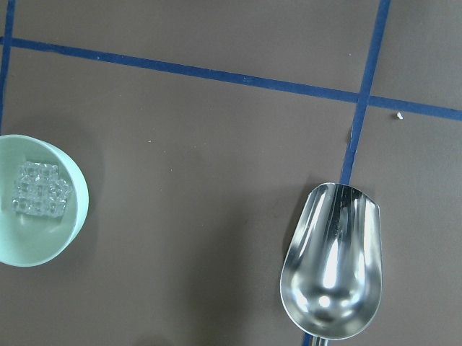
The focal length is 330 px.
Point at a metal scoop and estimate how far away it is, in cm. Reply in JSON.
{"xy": [330, 277], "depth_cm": 33.5}
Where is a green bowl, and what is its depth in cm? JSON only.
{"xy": [32, 241], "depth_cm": 37.7}
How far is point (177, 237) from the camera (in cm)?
37.6
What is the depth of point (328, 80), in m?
0.342
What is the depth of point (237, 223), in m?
0.367
